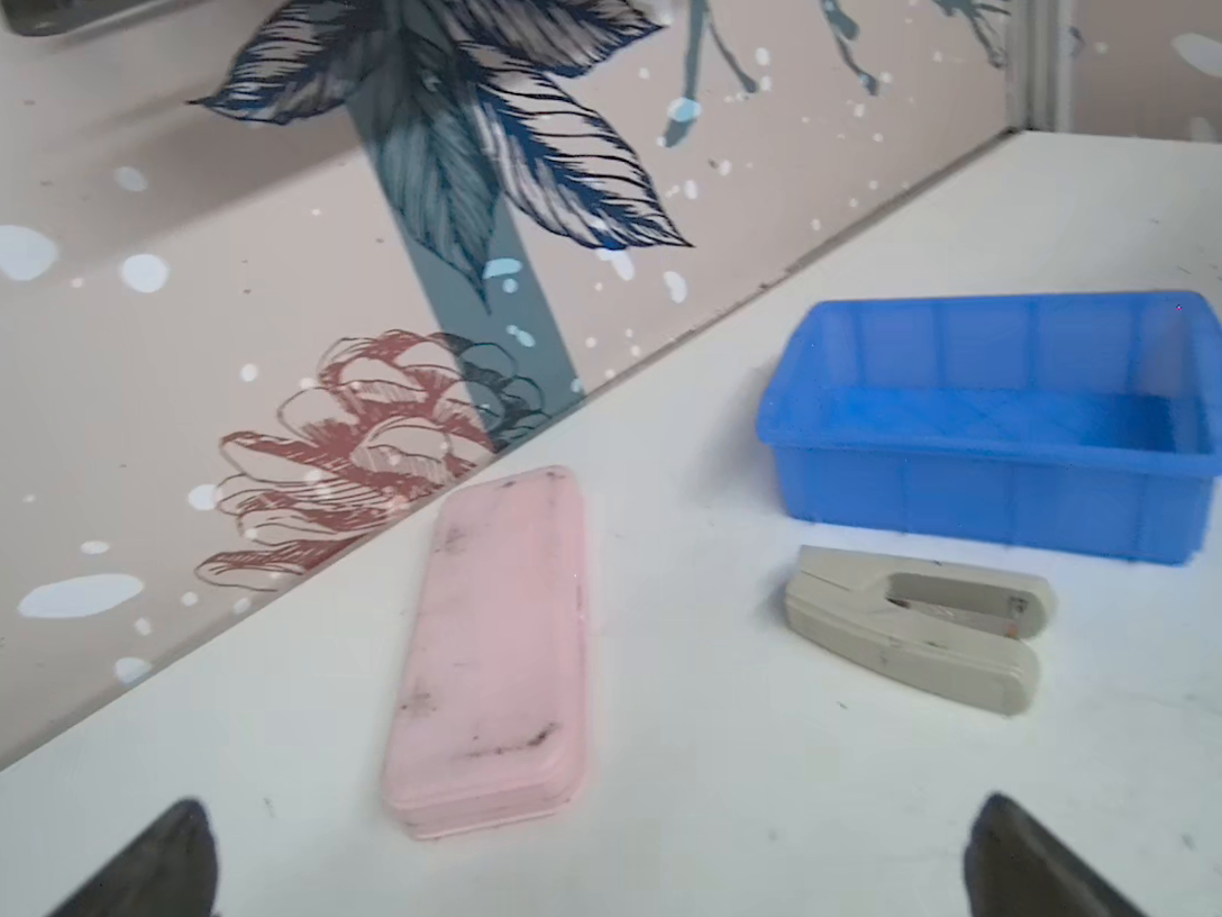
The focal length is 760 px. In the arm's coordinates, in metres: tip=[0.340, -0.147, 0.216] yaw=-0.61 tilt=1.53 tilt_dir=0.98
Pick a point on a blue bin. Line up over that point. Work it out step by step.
Blue bin: at (1064, 416)
Going straight down, the gripper lands: below the picture
Offset right in the picture ≈ 0.223 m
Offset up in the picture ≈ 0.300 m
Picture right, in the arm's axes = (cos(yaw), sin(yaw)) = (cos(-0.61), sin(-0.61)) = (0.820, -0.573)
Picture up, in the arm's axes = (-sin(yaw), cos(yaw)) = (0.573, 0.820)
Move = offset right * picture right + offset up * picture up = 0.223 * (0.820, -0.573) + 0.300 * (0.573, 0.820) = (0.355, 0.118) m
Target = tip + move = (0.340, -0.147) + (0.355, 0.118) = (0.695, -0.029) m
Distance to move = sqrt(0.355^2 + 0.118^2) = 0.374 m
Lined up already (within 0.02 m)? 0.374 >= 0.02, so no
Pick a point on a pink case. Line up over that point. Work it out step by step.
Pink case: at (488, 747)
Going straight down, the gripper lands: below the picture
Offset right in the picture ≈ -0.090 m
Offset up in the picture ≈ 0.157 m
Picture right, in the arm's axes = (cos(yaw), sin(yaw)) = (cos(-0.61), sin(-0.61)) = (0.820, -0.573)
Picture up, in the arm's axes = (-sin(yaw), cos(yaw)) = (0.573, 0.820)
Move = offset right * picture right + offset up * picture up = -0.090 * (0.820, -0.573) + 0.157 * (0.573, 0.820) = (0.016, 0.180) m
Target = tip + move = (0.340, -0.147) + (0.016, 0.180) = (0.356, 0.033) m
Distance to move = sqrt(0.016^2 + 0.180^2) = 0.181 m
Lined up already (within 0.02 m)? 0.181 >= 0.02, so no
